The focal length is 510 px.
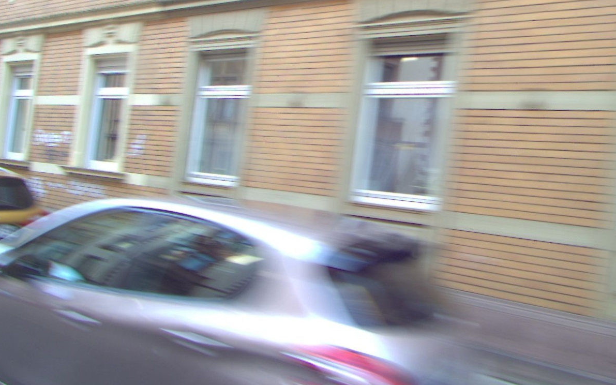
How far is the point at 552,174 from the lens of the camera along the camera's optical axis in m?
4.87

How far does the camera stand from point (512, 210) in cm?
505

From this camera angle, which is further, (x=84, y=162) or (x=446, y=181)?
(x=84, y=162)

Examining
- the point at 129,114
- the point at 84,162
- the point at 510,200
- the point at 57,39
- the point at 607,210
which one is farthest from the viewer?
the point at 57,39

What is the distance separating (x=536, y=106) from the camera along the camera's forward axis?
5.01 meters

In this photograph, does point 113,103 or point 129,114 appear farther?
point 113,103

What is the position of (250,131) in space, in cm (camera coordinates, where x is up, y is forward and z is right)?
(83, 736, -80)

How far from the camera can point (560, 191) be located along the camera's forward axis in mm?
4816

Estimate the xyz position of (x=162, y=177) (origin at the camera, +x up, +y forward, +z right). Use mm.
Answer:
(217, 8327, -2264)

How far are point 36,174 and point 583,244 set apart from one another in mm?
9867

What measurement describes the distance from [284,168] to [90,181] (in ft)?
14.4

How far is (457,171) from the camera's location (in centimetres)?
544

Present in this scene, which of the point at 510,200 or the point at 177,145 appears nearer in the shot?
the point at 510,200

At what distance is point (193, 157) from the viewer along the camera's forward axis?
828 centimetres

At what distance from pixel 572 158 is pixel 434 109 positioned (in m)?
1.96

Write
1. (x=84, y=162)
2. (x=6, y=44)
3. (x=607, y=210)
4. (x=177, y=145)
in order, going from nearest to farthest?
(x=607, y=210) < (x=177, y=145) < (x=84, y=162) < (x=6, y=44)

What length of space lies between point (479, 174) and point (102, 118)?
295 inches

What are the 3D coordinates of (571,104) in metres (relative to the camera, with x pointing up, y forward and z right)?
(0.83, 4.83, 2.59)

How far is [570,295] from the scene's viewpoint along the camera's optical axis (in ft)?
15.2

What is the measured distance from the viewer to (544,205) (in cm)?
488

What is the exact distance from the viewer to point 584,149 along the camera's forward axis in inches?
186

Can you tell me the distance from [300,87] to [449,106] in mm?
2129

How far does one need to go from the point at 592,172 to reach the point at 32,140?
10.2 meters
